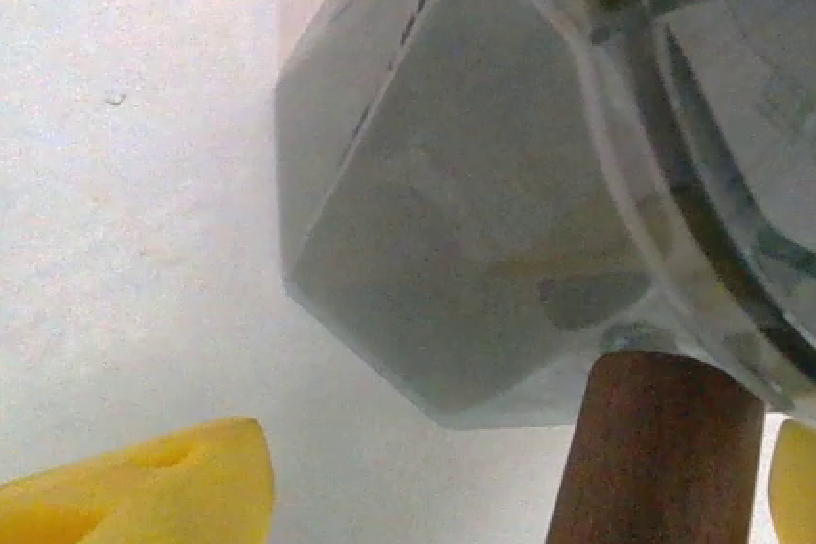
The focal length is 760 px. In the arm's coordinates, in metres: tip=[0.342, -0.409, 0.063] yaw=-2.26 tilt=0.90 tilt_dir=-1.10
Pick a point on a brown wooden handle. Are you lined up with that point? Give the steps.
Brown wooden handle: at (654, 487)
Where the gripper would land, going straight down: (523, 457)
Error right in the image ≈ 0.002 m
Error up in the image ≈ -0.004 m
Image right, in the arm's axes = (cos(yaw), sin(yaw)) = (cos(-2.26), sin(-2.26)) = (-0.636, -0.772)
Image up, in the arm's axes = (-sin(yaw), cos(yaw)) = (0.772, -0.636)
Move = error right * image right + error up * image up = 0.002 * (-0.636, -0.772) + (-0.004) * (0.772, -0.636) = (-0.004, 0.001) m
New position = tip + move = (0.342, -0.409) + (-0.004, 0.001) = (0.338, -0.408) m
Distance to move = sqrt((-0.004)^2 + 0.001^2) = 0.004 m
Lined up (within 0.02 m)? 0.004 < 0.02, so yes
